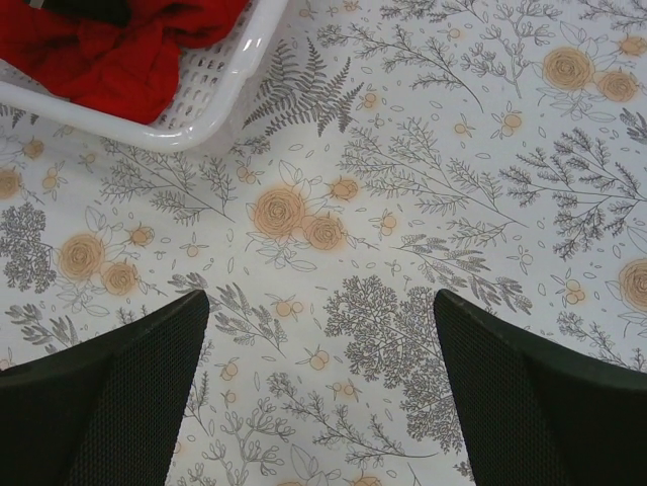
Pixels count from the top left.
What's the depth of the surface at [449, 463] in this frame (cm)? Tell me briefly. I'd estimate 27.4cm.
The surface at [479, 267] is how far from the surface at [353, 309] (cm)? Tell me briefly. My estimate is 10.0cm.
Which is the more faraway one, the surface at [571, 410] or the surface at [353, 309]? Tell me briefly. the surface at [353, 309]
How much distance separates the camera from the surface at [479, 267] (cm)? Tell me briefly. Looks like 29.9cm.
